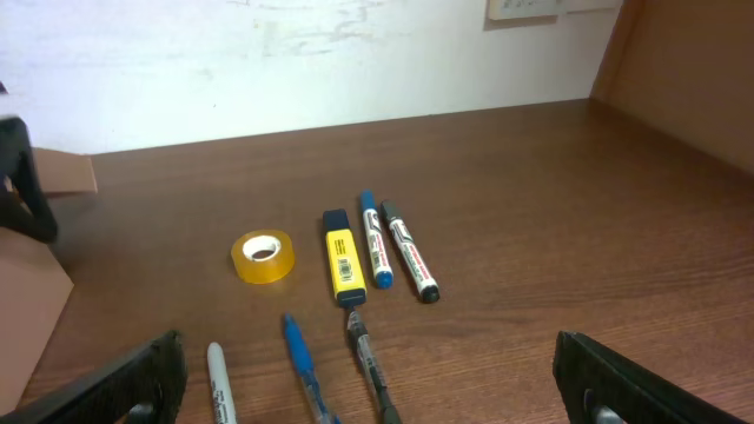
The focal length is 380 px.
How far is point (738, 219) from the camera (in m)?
0.386
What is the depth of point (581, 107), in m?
0.642
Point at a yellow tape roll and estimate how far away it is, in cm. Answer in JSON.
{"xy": [263, 257], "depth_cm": 35.7}
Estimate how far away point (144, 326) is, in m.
0.300
